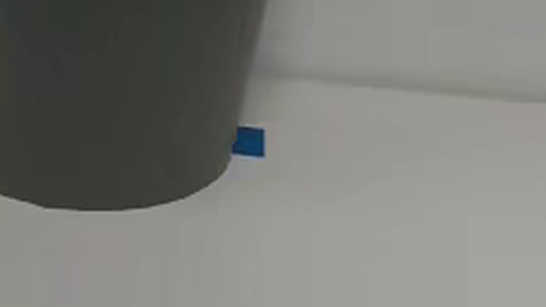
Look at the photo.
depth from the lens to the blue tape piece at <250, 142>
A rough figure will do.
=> 54 cm.
